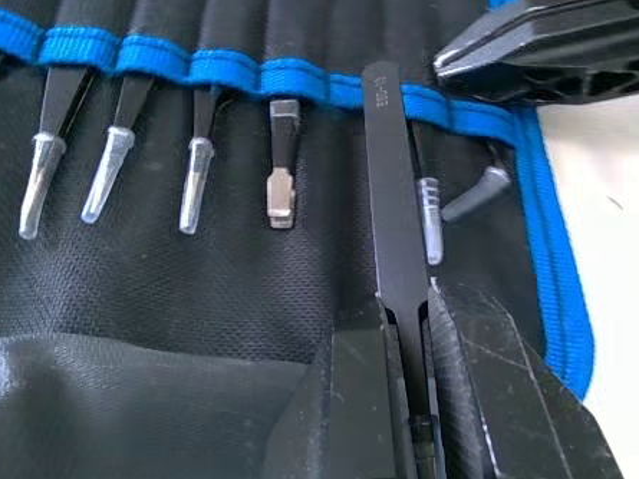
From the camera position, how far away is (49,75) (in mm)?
148

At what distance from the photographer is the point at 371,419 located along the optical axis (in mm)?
63

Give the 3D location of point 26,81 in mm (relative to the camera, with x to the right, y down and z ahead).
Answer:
(-75, -41, 148)

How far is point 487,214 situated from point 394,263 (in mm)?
63

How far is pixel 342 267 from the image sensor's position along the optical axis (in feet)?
0.453

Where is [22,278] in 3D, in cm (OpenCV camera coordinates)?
(-6.3, 0.8, 12.3)

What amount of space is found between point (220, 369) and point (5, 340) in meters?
0.042

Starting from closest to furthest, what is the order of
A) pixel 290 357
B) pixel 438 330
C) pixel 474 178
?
pixel 438 330, pixel 290 357, pixel 474 178

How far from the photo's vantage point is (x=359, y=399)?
6.6cm

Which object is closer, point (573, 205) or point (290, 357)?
point (290, 357)

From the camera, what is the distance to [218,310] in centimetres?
12.7

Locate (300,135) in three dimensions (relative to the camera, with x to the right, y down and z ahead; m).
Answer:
(-0.005, -0.028, 0.154)

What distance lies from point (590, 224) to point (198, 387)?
0.126m

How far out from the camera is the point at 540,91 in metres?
0.163

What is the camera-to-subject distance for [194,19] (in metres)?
0.162

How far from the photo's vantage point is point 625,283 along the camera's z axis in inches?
6.40

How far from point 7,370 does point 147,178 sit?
5.4cm

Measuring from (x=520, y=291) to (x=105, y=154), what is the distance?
0.361 ft

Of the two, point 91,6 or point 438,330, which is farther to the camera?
point 91,6

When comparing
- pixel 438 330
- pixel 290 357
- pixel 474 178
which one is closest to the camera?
pixel 438 330

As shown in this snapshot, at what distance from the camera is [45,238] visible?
127 mm

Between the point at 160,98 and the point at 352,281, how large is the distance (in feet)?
0.233
